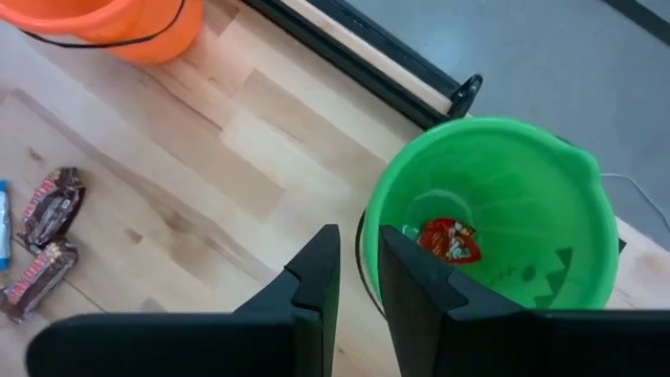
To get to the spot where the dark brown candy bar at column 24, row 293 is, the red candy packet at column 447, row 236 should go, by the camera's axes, 42.2cm to the left, 6.3cm down and 2.3cm forward.
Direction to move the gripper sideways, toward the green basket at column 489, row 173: right.
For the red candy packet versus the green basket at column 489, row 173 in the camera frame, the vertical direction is down.
